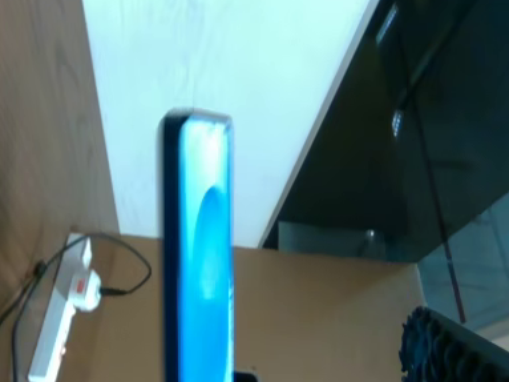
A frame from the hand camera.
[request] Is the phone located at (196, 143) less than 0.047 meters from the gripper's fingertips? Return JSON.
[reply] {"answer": false}
